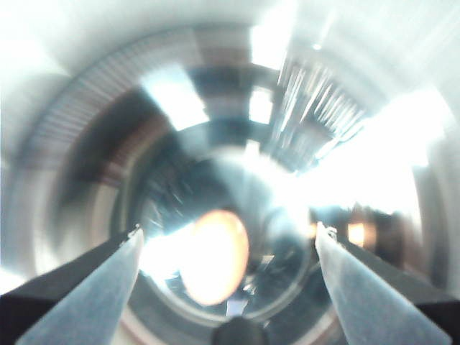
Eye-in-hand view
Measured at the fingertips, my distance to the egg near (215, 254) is 0.13 m.
